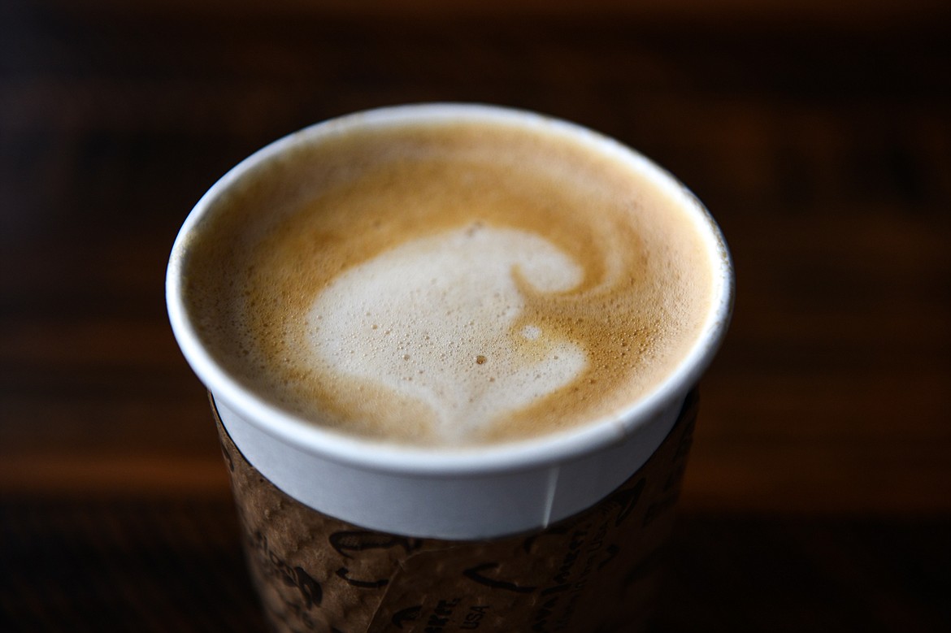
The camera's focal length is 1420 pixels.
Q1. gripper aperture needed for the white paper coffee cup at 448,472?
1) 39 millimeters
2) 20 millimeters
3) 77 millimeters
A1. 3

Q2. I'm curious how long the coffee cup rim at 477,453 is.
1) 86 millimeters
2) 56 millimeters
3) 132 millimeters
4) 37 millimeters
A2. 1

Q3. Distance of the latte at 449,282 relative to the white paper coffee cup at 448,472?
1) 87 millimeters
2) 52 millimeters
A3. 2

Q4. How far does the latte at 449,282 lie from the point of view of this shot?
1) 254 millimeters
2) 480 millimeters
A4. 1

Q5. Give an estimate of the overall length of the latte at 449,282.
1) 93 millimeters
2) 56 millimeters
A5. 1

